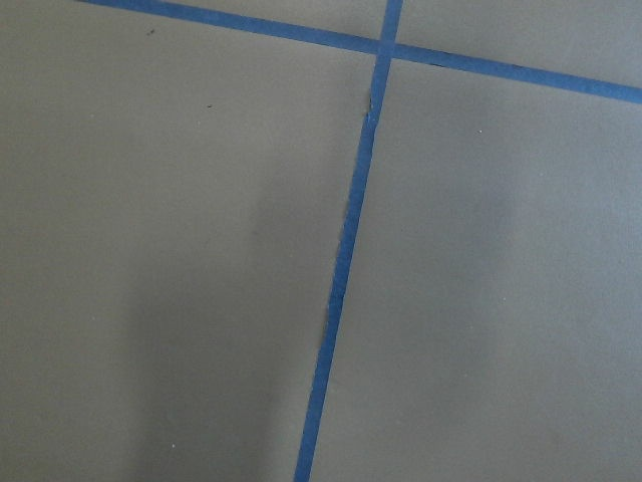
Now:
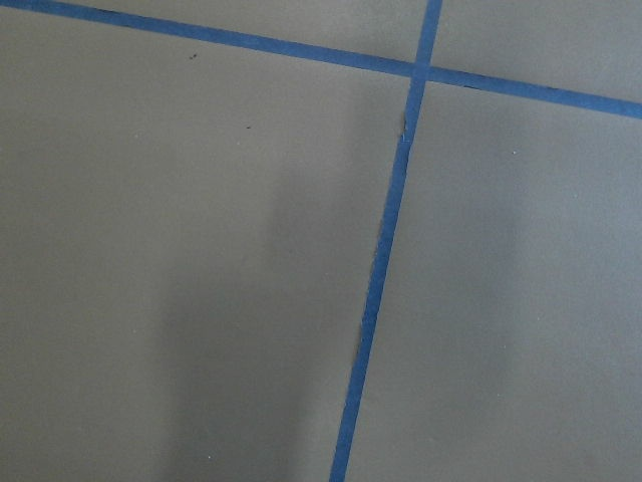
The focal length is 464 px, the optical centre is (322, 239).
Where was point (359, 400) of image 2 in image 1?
[326, 384]
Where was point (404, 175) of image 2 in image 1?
[370, 154]
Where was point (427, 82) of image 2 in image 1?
[393, 60]
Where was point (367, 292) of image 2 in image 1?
[333, 275]
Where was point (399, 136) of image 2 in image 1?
[365, 114]
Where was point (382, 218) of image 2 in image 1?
[348, 199]
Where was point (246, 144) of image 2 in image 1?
[207, 123]
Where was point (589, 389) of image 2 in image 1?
[555, 367]
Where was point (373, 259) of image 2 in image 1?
[339, 241]
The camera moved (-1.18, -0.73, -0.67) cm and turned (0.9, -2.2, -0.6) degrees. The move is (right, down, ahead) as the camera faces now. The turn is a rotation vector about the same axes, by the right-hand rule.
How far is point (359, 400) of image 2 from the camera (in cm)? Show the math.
Match in image 1: (326, 384)
Lens distortion: small
Without the rotation = (326, 384) rotated by (-0.9, 2.2, 0.6) degrees = (342, 392)
Shift in x = 342 - 359 = -17 px
Pixels from centre = 342 - 322 = 20 px
Depth = (focal length * move right - pixels from centre * move ahead) / shift = (464 * (-1.18) - 20 * (-0.67)) / (-17) = (-547.52 - (-13.4)) / (-17) = -534.12 / (-17) = 31.4 cm
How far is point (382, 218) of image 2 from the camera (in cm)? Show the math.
Match in image 1: (348, 199)
Lens distortion: small
Without the rotation = (348, 199) rotated by (-0.9, 2.2, 0.6) degrees = (366, 207)
Shift in x = 366 - 382 = -16 px
Pixels from centre = 366 - 322 = 44 px
Depth = (focal length * move right - pixels from centre * move ahead) / shift = (464 * (-1.18) - 44 * (-0.67)) / (-16) = (-547.52 - (-29.48)) / (-16) = -518.04 / (-16) = 32.4 cm
